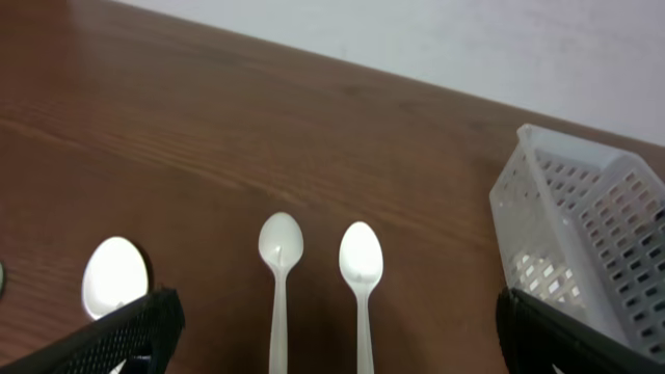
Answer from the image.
What is the depth gap between the gripper fingertips and the white basket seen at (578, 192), along the approach direction only? Answer in a sentence.
I'd say 26.2 cm.
How far would the fingers have to move in a straight line to touch the white spoon seen at (361, 258)? Answer in a sentence.
I estimate 18.7 cm.
Would you say the white basket is left or right of the gripper? Tell me briefly.
Looks like right.
